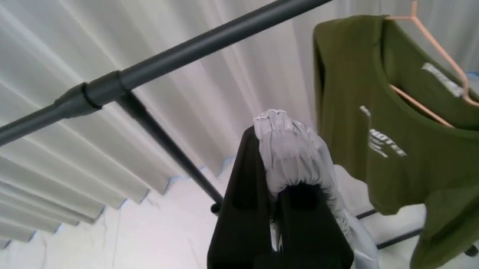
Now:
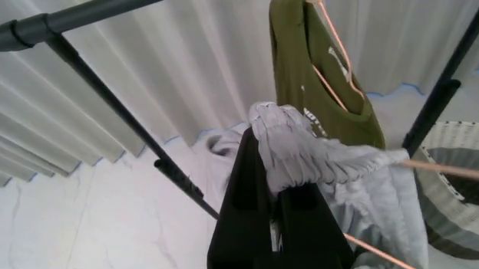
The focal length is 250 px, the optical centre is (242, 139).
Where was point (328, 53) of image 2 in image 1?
[420, 69]
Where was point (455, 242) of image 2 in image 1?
out of view
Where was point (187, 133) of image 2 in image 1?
[213, 163]
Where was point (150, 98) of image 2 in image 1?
[174, 133]
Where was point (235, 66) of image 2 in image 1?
[259, 90]
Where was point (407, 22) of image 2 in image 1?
[430, 22]
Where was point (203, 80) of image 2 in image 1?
[225, 108]
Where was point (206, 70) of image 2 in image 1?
[229, 97]
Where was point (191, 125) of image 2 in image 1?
[215, 154]
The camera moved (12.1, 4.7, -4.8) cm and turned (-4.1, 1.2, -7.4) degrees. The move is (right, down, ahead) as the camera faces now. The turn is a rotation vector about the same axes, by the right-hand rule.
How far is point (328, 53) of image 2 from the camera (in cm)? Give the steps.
In image 1: (420, 69)
Lens distortion: small
Without the rotation = (420, 69) rotated by (4.1, -1.2, 7.4) degrees = (424, 74)
Parallax in x = 424 - 328 = 96 px
Pixels from centre = 424 - 242 = 182 px
Depth = (focal length · move right - pixels from centre · move ahead) / parallax = (250 · 12.1 - 182 · (-4.8)) / 96 = (3025 - (-873.6)) / 96 = 3898.6 / 96 = 40.6 cm
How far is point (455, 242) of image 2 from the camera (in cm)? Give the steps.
In image 1: out of view, so can't triangulate
Depth by eye ≈ 88.9 cm
